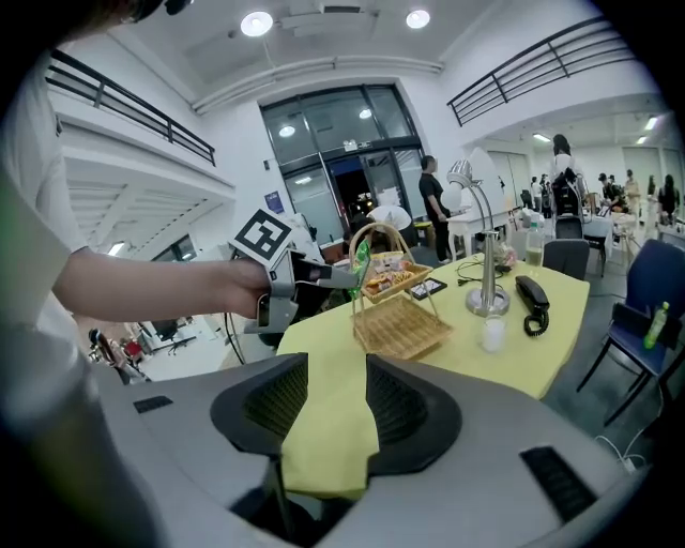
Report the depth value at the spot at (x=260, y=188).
It's about 280.7 centimeters away.
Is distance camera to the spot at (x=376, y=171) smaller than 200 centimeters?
nope
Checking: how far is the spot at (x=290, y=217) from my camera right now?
285.7 centimeters.
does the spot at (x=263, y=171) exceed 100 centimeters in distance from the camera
yep
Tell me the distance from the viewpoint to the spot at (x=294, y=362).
Estimated at 9.5 centimeters.
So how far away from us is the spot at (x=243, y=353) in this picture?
I'd say 216.4 centimeters.
